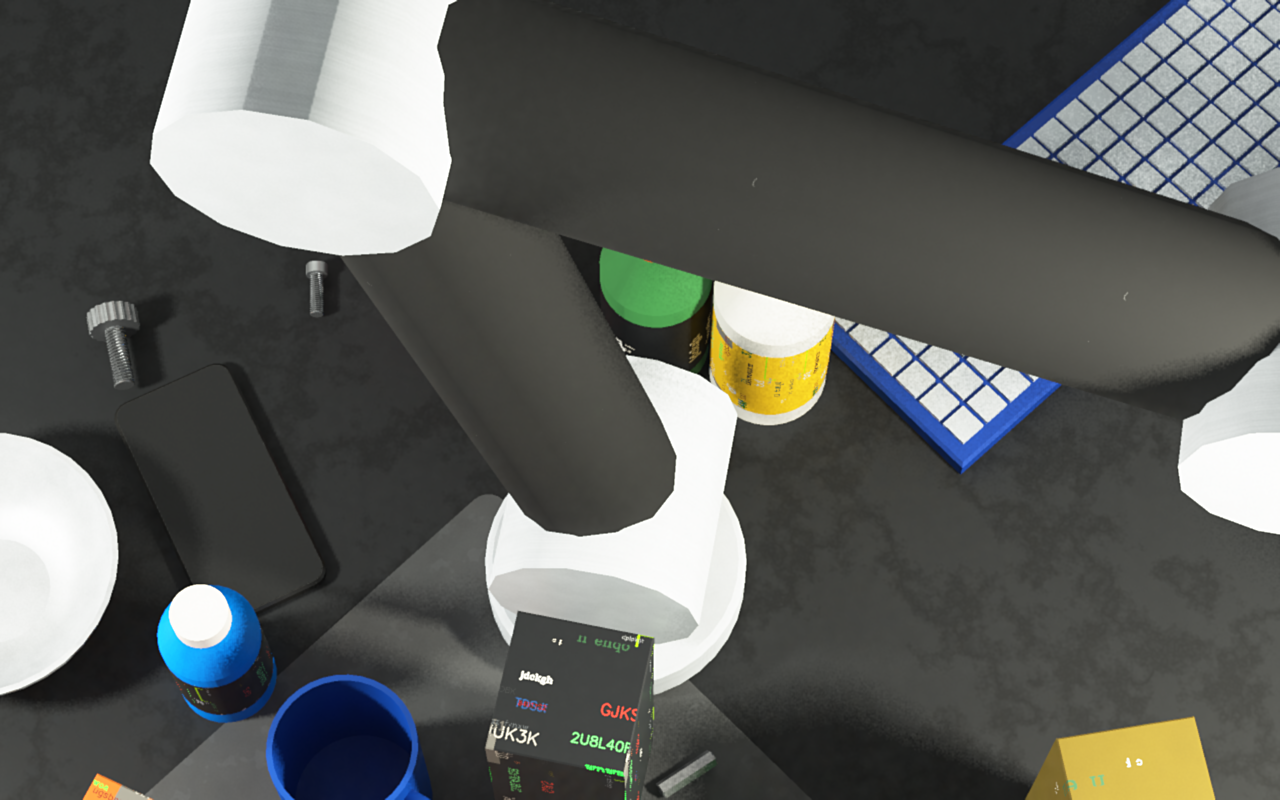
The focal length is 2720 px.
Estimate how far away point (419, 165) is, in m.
0.97
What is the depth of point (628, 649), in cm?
131.4
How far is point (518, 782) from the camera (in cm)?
134.1
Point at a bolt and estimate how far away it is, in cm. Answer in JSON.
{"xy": [316, 285], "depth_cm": 158.0}
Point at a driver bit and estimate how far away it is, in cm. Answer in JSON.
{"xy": [686, 774], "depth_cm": 146.7}
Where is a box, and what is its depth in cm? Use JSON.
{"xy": [572, 713], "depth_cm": 130.1}
